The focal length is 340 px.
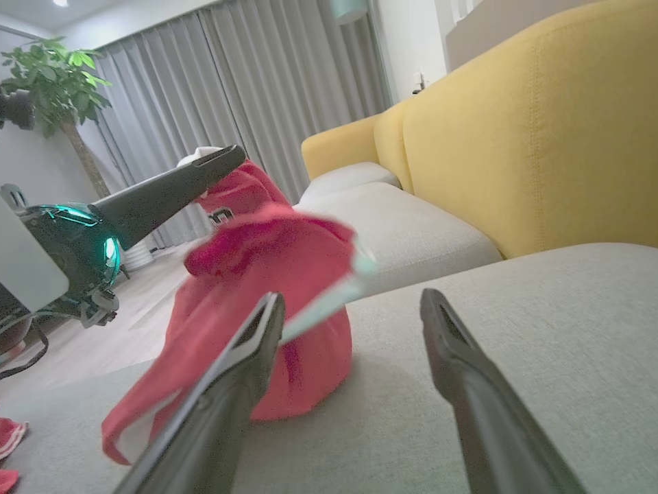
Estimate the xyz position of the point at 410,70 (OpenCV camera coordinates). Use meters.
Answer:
(0.559, -1.196, 2.350)

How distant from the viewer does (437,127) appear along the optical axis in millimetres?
975

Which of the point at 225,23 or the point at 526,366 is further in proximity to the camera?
the point at 225,23

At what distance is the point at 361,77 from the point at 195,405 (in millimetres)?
3802

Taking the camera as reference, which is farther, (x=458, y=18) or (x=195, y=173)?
(x=458, y=18)

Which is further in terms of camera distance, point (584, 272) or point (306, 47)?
point (306, 47)

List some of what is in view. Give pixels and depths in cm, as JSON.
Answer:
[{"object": "garment", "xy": [271, 274], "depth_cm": 20.6}]

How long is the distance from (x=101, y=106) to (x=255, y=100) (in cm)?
133.6

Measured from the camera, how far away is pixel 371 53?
339.1 cm

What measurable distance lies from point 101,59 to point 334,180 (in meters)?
2.981

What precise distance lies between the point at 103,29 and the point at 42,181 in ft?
5.418

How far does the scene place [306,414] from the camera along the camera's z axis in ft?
0.892

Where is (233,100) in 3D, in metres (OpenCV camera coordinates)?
(-0.953, -1.461, 3.551)

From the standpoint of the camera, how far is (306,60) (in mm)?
3428

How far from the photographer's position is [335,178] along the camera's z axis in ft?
7.532

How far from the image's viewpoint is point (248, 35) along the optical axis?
3389mm

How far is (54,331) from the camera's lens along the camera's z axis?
2131 mm

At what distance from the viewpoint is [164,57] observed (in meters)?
3.472
